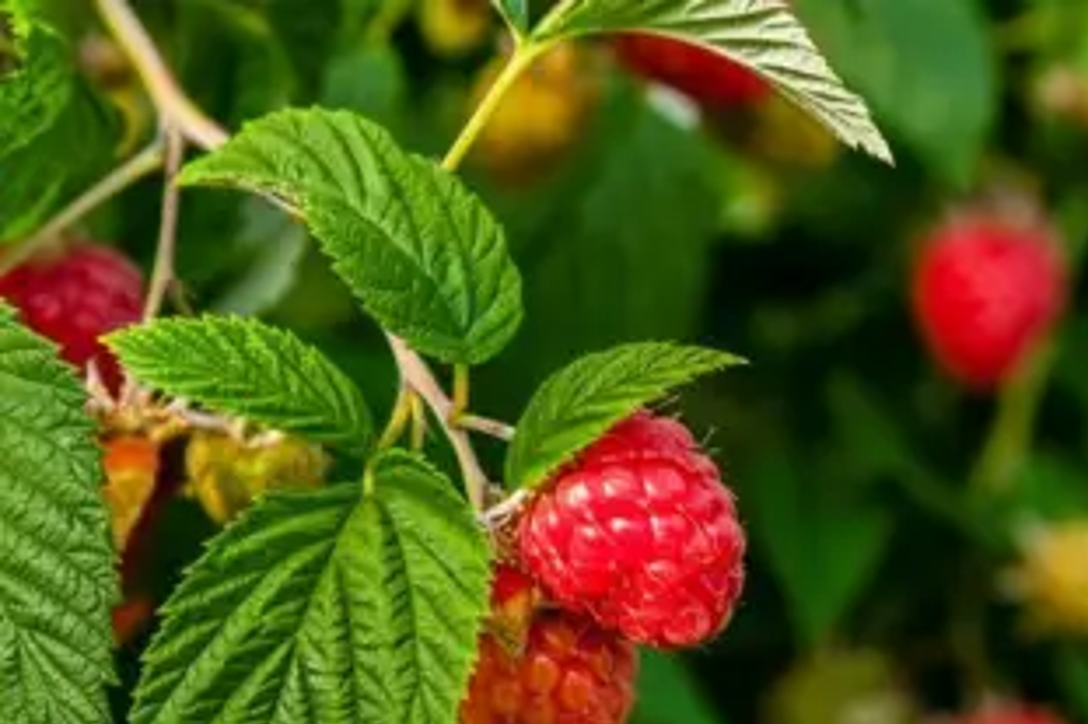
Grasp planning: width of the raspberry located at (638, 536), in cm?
To grasp the raspberry located at (638, 536), the gripper must open about 1.9 cm.

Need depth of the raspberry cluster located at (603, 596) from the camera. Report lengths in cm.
Measured from the camera, the raspberry cluster located at (603, 596) is 46.4 cm away.

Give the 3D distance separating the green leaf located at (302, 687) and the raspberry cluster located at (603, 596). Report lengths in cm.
distance from the green leaf located at (302, 687) to the raspberry cluster located at (603, 596) is roughly 2.9 cm

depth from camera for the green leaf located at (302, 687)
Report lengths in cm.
Along the camera's viewing axis, the green leaf located at (302, 687) is 45.8 cm out.

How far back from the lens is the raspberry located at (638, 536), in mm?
The raspberry located at (638, 536) lies at roughly 457 mm from the camera.

